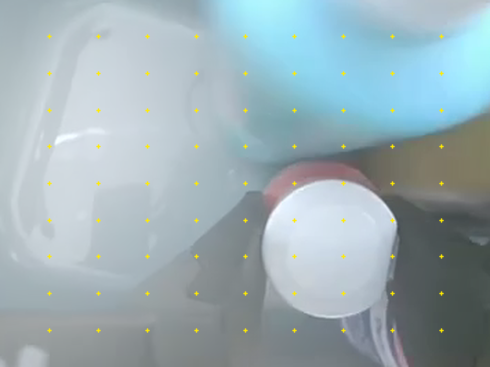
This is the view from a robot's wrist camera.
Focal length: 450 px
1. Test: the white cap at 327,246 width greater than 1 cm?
Yes.
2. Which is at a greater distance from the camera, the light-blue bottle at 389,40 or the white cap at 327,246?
The white cap.
